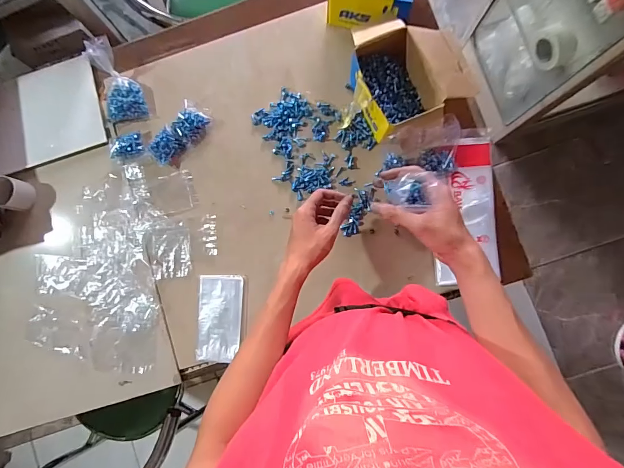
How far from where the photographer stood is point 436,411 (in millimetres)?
288

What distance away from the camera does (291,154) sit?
69.3 centimetres

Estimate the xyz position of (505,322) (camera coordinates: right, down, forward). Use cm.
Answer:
(20.6, 9.5, 40.7)

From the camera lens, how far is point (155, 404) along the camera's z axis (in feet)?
3.445

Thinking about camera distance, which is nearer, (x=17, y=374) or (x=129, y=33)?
(x=17, y=374)

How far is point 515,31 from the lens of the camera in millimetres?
1156

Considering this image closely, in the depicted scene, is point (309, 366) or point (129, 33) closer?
point (309, 366)

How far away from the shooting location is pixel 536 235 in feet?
4.758

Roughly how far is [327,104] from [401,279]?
0.356m

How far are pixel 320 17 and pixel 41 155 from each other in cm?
62.3

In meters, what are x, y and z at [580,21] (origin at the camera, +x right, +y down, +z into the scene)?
(0.653, -0.520, 0.945)

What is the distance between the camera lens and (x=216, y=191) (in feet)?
2.260

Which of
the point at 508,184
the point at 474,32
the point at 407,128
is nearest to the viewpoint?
the point at 407,128

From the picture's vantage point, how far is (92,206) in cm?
68.6

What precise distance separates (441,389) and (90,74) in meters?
0.820

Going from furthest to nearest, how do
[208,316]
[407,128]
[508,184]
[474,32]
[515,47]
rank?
1. [508,184]
2. [474,32]
3. [515,47]
4. [208,316]
5. [407,128]

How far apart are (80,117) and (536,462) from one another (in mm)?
863

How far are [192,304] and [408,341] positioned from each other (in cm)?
43.9

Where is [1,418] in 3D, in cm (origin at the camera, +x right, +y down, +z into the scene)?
(-67.4, 39.9, 74.4)

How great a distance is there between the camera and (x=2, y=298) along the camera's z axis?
0.724 meters

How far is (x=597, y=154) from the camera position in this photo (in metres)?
1.499

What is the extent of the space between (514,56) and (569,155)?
558 millimetres

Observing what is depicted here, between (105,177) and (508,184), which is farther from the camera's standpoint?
(508,184)
